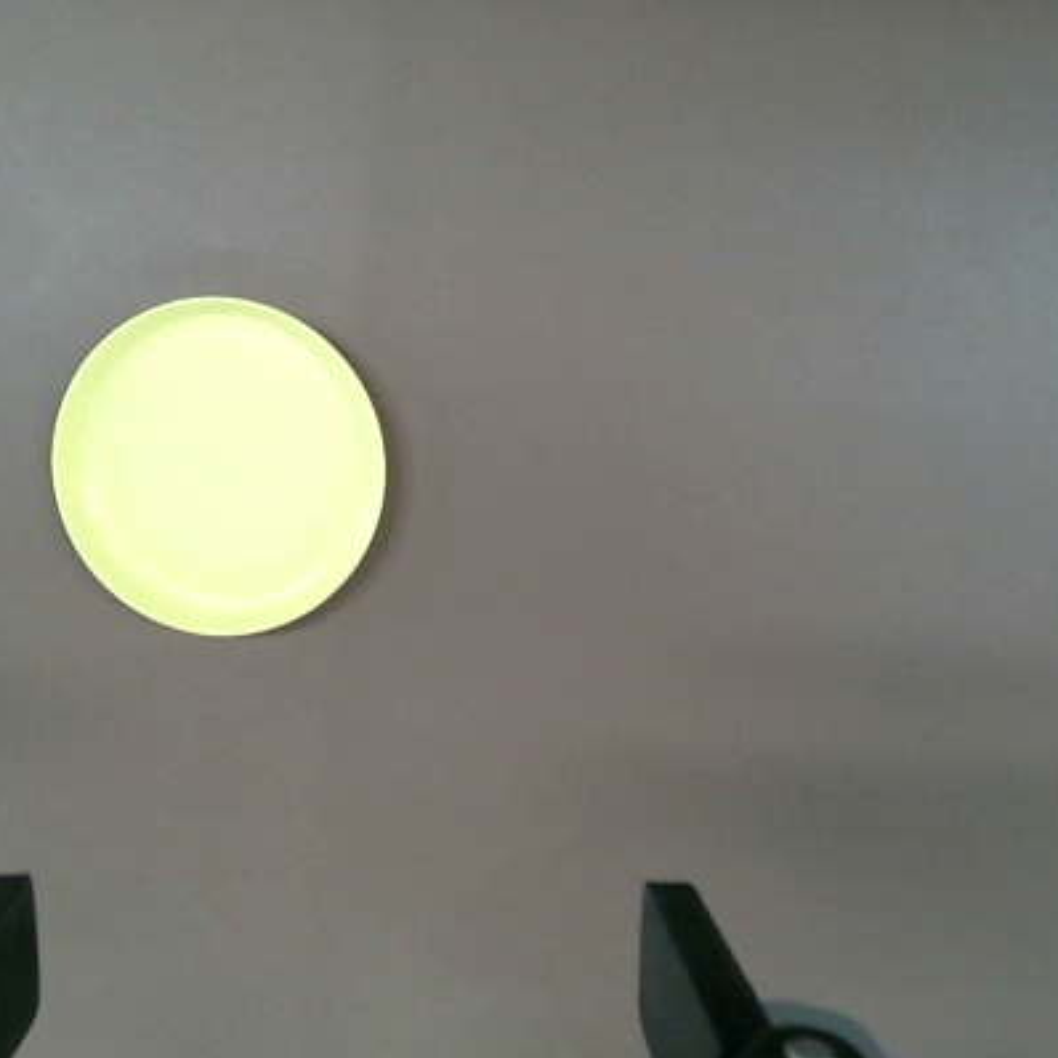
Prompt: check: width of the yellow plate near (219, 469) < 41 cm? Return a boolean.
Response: true

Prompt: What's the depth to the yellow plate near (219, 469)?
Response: ~57.4 cm

